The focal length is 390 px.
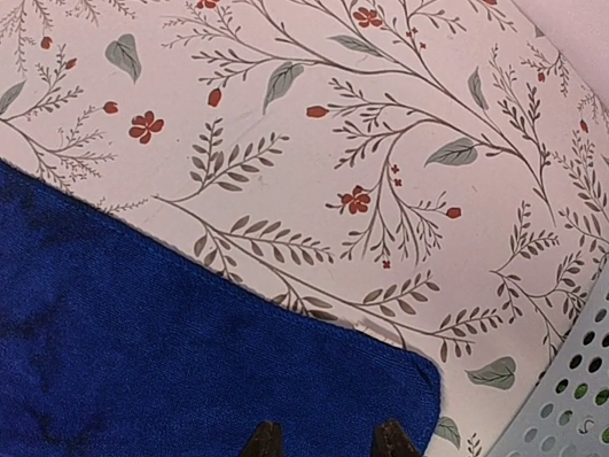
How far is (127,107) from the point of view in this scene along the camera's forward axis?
0.176 metres

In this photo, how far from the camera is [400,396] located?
0.169 meters

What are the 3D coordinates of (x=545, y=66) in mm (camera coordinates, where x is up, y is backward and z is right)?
(107, -207, 156)

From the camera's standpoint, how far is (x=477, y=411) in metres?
0.175

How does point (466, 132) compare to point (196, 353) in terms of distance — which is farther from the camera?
point (466, 132)

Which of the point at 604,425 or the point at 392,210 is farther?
the point at 392,210

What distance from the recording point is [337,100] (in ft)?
0.613

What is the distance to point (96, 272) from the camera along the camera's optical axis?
163mm

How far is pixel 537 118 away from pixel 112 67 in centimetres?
24.2

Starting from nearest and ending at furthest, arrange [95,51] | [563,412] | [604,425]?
1. [604,425]
2. [563,412]
3. [95,51]

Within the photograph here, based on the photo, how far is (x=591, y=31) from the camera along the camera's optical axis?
0.181 metres

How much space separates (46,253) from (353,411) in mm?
165

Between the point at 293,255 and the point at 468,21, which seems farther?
the point at 468,21

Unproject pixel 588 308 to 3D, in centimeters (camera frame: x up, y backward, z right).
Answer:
(-4.5, -17.9, 16.2)

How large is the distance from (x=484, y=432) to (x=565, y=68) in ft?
0.774

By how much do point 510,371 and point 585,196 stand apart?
0.383 ft

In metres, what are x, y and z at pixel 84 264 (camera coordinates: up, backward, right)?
(-0.016, -0.163, -0.103)

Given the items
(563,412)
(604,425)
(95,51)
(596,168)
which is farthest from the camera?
(596,168)

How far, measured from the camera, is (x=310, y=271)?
175mm

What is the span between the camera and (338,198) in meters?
0.181

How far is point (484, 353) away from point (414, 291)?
0.172 ft

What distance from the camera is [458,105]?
0.194 m

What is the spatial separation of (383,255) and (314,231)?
0.034 meters
